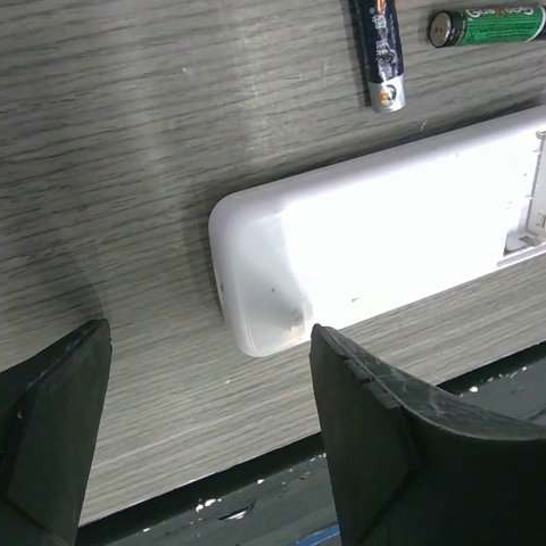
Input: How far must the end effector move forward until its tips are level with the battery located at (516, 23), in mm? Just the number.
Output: 65
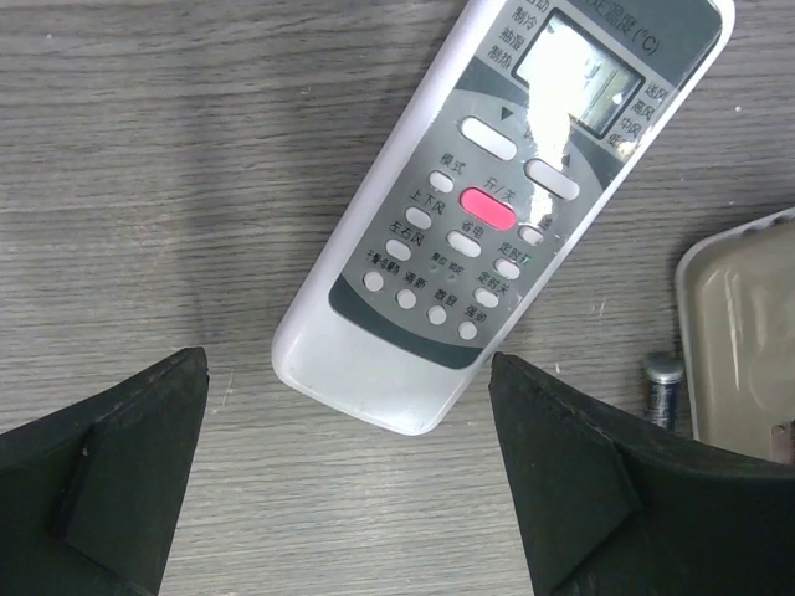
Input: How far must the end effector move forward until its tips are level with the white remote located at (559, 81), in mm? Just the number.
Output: 30
